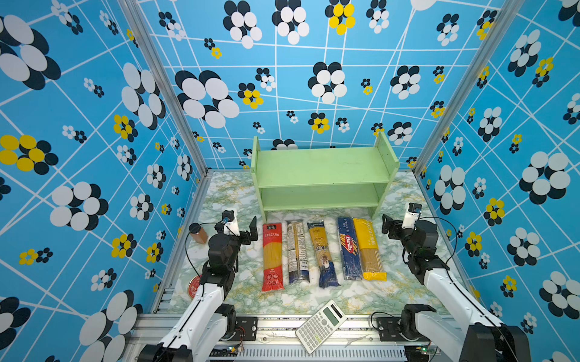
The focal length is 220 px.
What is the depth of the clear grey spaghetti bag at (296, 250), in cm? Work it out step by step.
Actual size ≈ 25.8 cm
Edge pixels: (294, 220), (299, 281)
Size in pixels = √((299 - 294)² + (281 - 220)²) = 61 px
Depth = focal length × actual size / size in pixels = 220 × 25.8 / 61 = 93.0 cm
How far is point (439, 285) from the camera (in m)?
0.548
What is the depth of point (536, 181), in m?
0.646
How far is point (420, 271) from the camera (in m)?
0.614
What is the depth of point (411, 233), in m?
0.681
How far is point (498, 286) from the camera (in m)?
0.763
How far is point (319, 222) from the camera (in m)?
0.990
